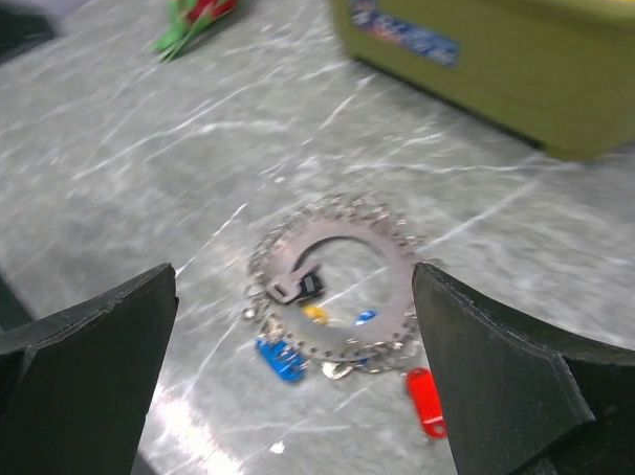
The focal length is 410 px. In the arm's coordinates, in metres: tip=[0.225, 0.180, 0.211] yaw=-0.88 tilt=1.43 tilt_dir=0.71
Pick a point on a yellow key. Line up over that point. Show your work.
Yellow key: pixel (312, 312)
Going straight down, the gripper lands at: (345, 381)
Error right in the picture ≈ -0.025 m
Error up in the picture ≈ 0.057 m
Picture right, in the arm's axes = (cos(yaw), sin(yaw)) = (cos(-0.88), sin(-0.88)) = (0.637, -0.771)
Picture up, in the arm's axes = (-sin(yaw), cos(yaw)) = (0.771, 0.637)
Move = error right × picture right + error up × picture up = -0.025 × (0.637, -0.771) + 0.057 × (0.771, 0.637) = (0.028, 0.056) m
Target = tip + move = (0.225, 0.180) + (0.028, 0.056) = (0.253, 0.236) m
Length of the move = √(0.028² + 0.056²) = 0.063 m
Lined up before the move (within 0.02 m)? 0.063 ≥ 0.02, so no
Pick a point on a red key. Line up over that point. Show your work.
Red key: pixel (421, 390)
Going straight down, the gripper lands at: (345, 381)
Error right in the picture ≈ 0.057 m
Error up in the picture ≈ -0.010 m
Picture right, in the arm's axes = (cos(yaw), sin(yaw)) = (cos(-0.88), sin(-0.88)) = (0.637, -0.771)
Picture up, in the arm's axes = (-sin(yaw), cos(yaw)) = (0.771, 0.637)
Move = error right × picture right + error up × picture up = 0.057 × (0.637, -0.771) + (-0.010) × (0.771, 0.637) = (0.029, -0.050) m
Target = tip + move = (0.225, 0.180) + (0.029, -0.050) = (0.254, 0.130) m
Length of the move = √(0.029² + (-0.050)²) = 0.058 m
Lined up before the move (within 0.02 m)? 0.058 ≥ 0.02, so no
